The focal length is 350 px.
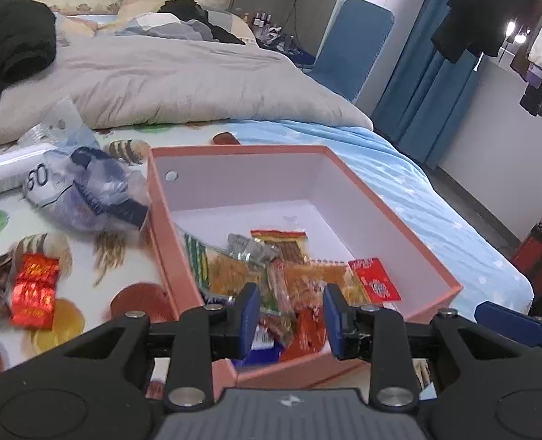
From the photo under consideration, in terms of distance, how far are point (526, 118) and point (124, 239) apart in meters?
2.223

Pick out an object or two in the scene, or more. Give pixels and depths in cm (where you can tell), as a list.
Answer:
- crumpled clear plastic bag (89, 187)
- fruit-print sheet (103, 271): 42.4 cm
- red foil snack packet (33, 291): 35.3 cm
- open pink box (415, 257): 45.0 cm
- grey quilt (180, 73): 80.8 cm
- snacks (287, 271): 47.2 cm

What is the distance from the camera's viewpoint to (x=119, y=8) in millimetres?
1467

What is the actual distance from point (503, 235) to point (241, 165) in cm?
210.9

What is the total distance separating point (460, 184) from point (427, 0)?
130.4cm

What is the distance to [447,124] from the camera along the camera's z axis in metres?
2.095

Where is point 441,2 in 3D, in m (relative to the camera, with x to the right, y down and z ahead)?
(1.107, -1.440, 1.808)

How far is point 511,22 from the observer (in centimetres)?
109.0

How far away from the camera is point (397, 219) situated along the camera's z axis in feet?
1.545

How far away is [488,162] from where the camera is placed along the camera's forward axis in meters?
1.984

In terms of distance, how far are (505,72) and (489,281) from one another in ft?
5.932

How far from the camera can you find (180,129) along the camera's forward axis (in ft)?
2.439

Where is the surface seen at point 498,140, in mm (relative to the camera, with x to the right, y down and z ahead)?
(1448, -505, 1885)

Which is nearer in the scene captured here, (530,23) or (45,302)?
(45,302)

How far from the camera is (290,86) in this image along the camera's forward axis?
3.081 feet

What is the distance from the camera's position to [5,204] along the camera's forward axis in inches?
17.37

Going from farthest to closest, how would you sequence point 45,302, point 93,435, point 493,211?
1. point 493,211
2. point 45,302
3. point 93,435

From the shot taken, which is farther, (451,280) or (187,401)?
(451,280)
